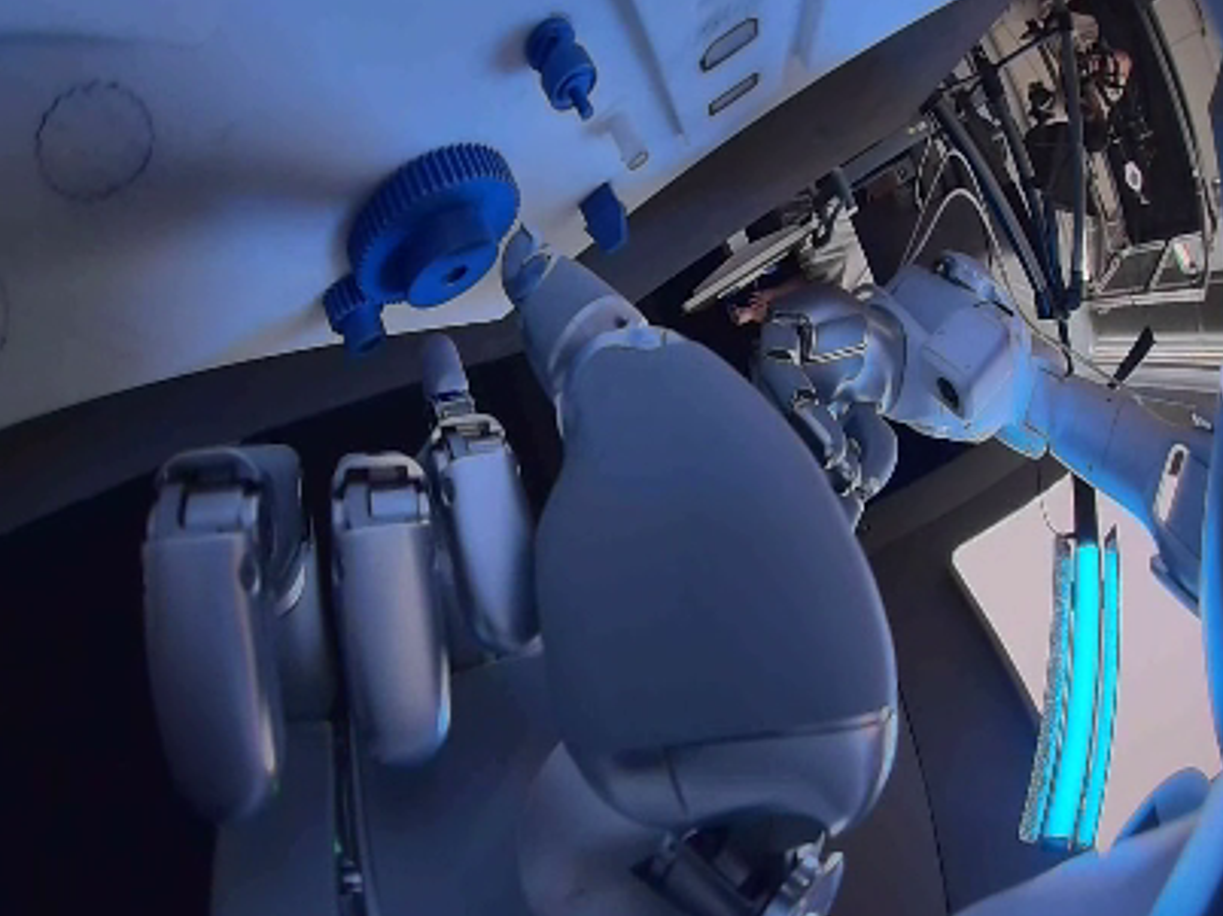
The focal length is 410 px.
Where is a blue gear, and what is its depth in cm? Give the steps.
Pixel: (433, 229)
Edge pixels: (367, 296), (504, 158)
Span in the image = √((504 - 367)² + (296 - 158)²) = 194 px
Physical span ≈ 5.9 cm
Distance from the camera = focal length × physical span / span in the image = 410 × 5.9 / 194 = 12.5 cm
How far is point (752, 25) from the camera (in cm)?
10.5
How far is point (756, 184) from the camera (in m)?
0.341
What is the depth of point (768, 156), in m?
0.281
